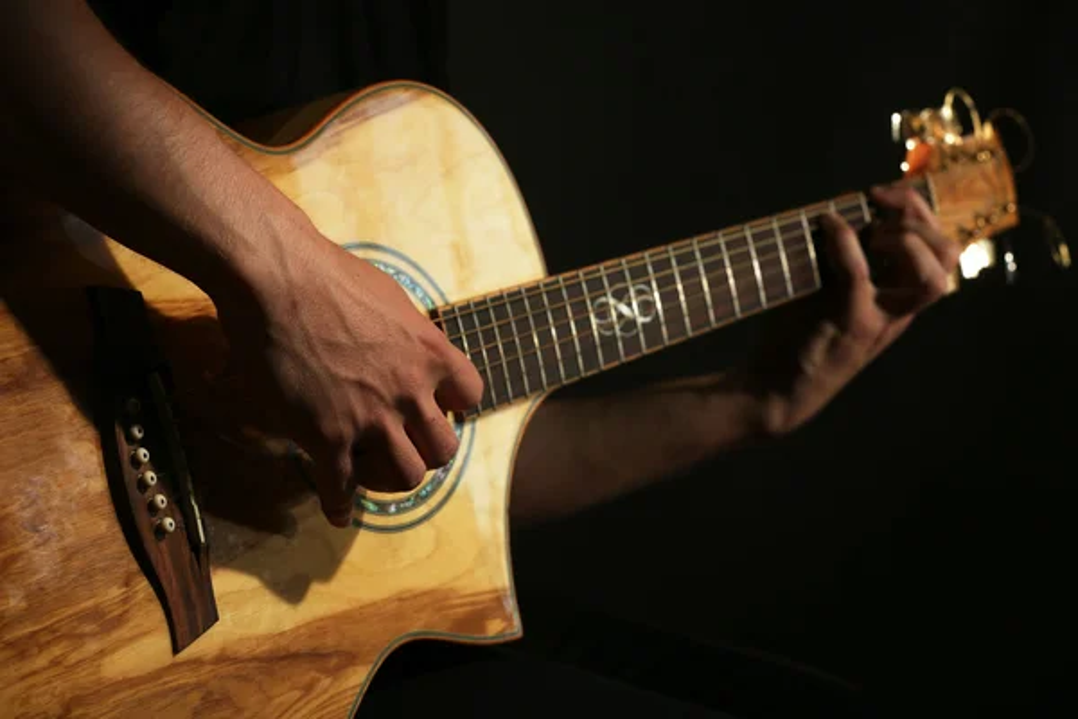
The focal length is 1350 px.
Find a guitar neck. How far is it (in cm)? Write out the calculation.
Position in the image: (640, 302)
Edges: (471, 360), (927, 198)
Size in pixels = √((927 − 471)² + (360 − 198)²) = 484 px
Real size ≈ 31.4 cm
Distance from the camera = focal length × real size ÷ size in pixels = 1350 × 31.4 ÷ 484 = 87.6 cm
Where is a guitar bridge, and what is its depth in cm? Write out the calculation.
Position in the image: (150, 464)
Edges: (106, 288), (189, 644)
Size in pixels = √((189 − 106)² + (644 − 288)²) = 366 px
Real size ≈ 18.4 cm
Distance from the camera = focal length × real size ÷ size in pixels = 1350 × 18.4 ÷ 366 = 67.9 cm
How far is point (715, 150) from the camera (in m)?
1.275
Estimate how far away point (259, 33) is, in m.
0.870
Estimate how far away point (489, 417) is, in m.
0.828
